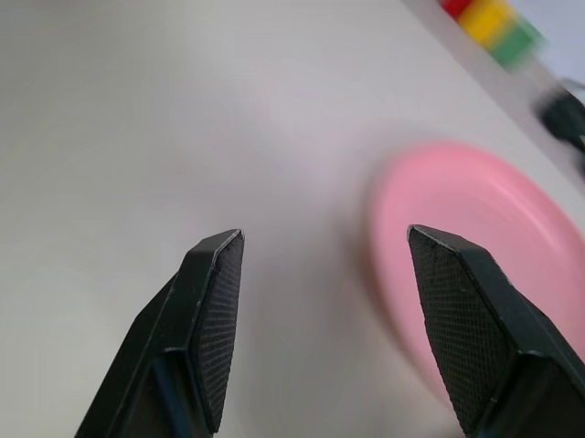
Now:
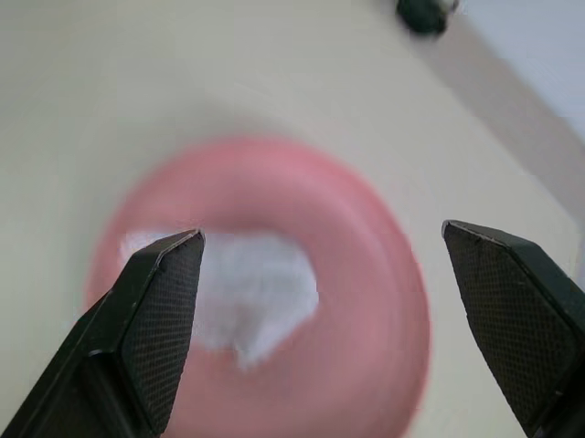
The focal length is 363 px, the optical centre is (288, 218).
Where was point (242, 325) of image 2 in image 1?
out of view
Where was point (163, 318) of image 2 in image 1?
on the gripper
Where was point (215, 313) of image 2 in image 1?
out of view
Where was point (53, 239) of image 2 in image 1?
out of view
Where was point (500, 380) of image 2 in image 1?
on the gripper
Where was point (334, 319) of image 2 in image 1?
out of view
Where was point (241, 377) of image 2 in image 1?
out of view
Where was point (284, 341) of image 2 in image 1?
out of view
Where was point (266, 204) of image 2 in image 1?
out of view
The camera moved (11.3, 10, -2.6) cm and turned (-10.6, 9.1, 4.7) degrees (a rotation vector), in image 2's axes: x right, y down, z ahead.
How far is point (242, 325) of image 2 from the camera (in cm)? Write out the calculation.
Same point in image 1: out of view, so can't triangulate
Estimated depth ≈ 19.6 cm
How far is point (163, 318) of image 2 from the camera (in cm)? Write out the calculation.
Same point in image 1: it moves with the camera, so can't triangulate
Estimated depth ≈ 7.1 cm
